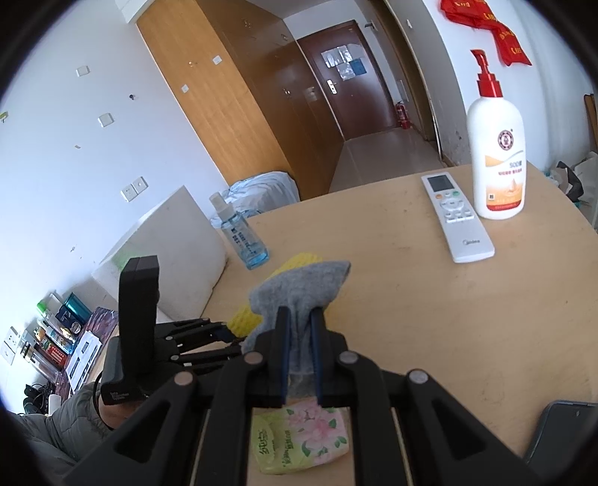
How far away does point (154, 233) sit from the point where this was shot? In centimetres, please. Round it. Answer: Point (154, 233) sits about 27 cm away.
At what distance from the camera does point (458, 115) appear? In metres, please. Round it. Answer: 1.00 m, roughly.
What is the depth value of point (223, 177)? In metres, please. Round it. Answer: The depth is 1.77 m.
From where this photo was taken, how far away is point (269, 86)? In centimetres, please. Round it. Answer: 148 cm.
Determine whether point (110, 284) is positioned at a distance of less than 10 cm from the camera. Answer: no
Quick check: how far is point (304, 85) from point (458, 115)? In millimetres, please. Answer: I'd say 2031 mm.
